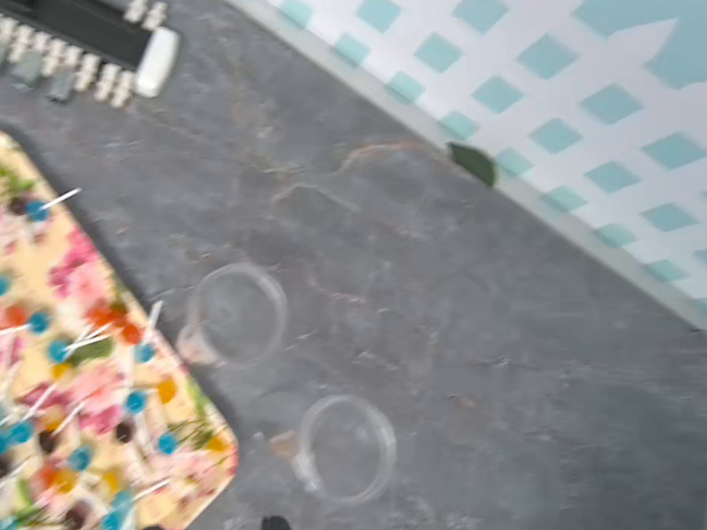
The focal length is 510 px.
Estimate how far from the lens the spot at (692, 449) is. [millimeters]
548 mm.

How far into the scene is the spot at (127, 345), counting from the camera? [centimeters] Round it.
34 cm.

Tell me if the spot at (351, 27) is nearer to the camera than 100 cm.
Yes.

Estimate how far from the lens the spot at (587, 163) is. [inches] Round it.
20 in.

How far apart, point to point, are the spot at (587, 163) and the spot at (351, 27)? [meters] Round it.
0.23 m.

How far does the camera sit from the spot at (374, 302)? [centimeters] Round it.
44 cm.

